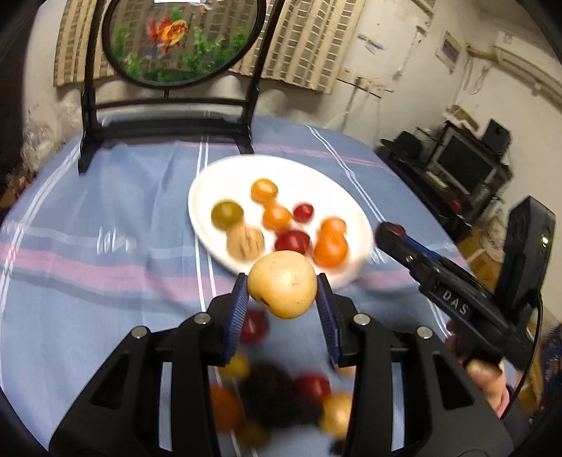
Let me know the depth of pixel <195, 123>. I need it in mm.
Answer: ~378 millimeters
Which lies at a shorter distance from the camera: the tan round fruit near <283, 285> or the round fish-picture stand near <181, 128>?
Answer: The tan round fruit
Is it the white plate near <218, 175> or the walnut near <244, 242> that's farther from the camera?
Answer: The white plate
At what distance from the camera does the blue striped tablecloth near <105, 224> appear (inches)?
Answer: ~8.1 inches
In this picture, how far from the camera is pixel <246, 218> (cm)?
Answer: ~29.0 centimeters
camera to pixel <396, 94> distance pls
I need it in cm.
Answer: ~105.2 centimeters
